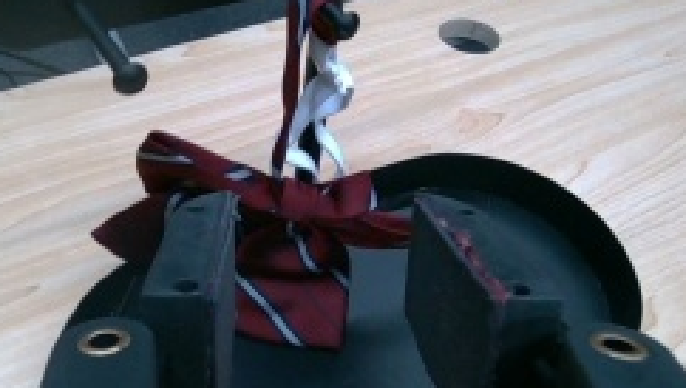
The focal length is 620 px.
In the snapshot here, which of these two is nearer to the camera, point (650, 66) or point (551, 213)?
point (551, 213)

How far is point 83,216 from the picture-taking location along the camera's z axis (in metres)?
0.349

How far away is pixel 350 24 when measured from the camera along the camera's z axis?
0.581 feet

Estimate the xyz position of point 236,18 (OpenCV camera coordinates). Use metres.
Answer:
(-0.295, -0.482, 1.676)

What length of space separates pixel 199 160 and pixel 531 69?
1.154 ft

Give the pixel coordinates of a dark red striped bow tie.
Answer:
[287,253]

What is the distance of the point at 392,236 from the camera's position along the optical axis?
25.7 centimetres

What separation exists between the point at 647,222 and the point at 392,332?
7.33 inches

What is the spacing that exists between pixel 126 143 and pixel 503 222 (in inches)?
9.60

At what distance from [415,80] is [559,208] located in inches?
6.09

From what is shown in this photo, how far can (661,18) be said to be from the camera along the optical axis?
57.1 centimetres

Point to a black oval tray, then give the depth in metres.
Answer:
(571, 239), 0.377 metres

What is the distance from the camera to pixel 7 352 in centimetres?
28.5

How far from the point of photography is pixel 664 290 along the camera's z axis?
366mm

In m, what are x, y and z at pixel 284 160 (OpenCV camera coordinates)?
(-0.025, -0.014, 0.254)

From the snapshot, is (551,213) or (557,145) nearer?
(551,213)

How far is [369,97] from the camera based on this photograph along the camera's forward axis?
0.455 meters

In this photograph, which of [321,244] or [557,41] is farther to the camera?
[557,41]

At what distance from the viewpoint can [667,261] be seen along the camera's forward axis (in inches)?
14.99
